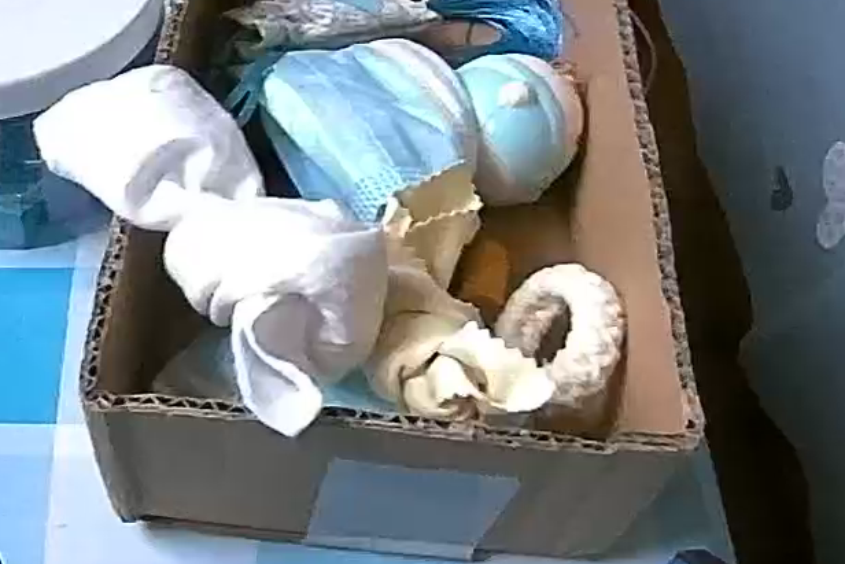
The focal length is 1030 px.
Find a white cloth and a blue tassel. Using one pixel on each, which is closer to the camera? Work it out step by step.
White cloth: pixel (290, 276), depth ≈ 20.7 cm
Blue tassel: pixel (519, 4), depth ≈ 36.0 cm
Comparison: 20.7 < 36.0
Closer: white cloth
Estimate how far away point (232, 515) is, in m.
0.243
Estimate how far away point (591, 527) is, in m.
0.235
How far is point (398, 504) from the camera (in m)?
0.229
